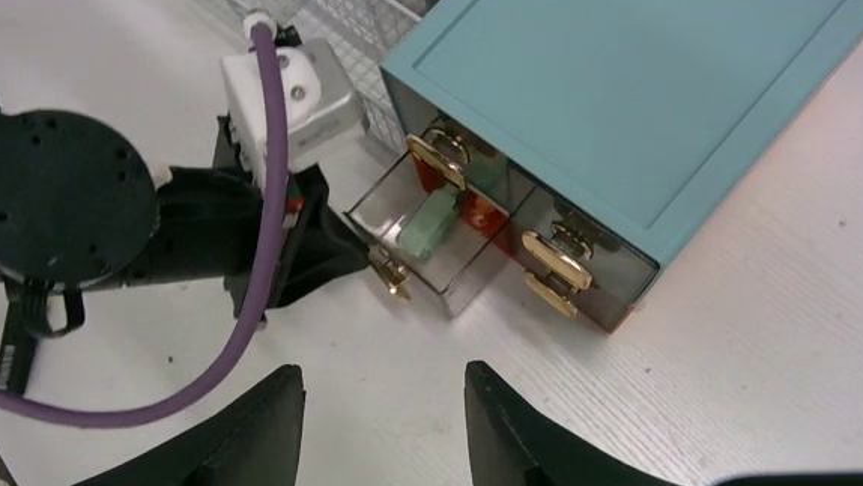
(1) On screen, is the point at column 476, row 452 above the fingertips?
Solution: No.
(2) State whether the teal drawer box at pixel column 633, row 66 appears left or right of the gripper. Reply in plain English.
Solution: Hmm, right.
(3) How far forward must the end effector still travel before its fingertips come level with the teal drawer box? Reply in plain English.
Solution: Approximately 16.8 cm.
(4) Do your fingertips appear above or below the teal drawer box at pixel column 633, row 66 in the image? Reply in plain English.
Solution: The fingertips appear below the teal drawer box at pixel column 633, row 66 in the image.
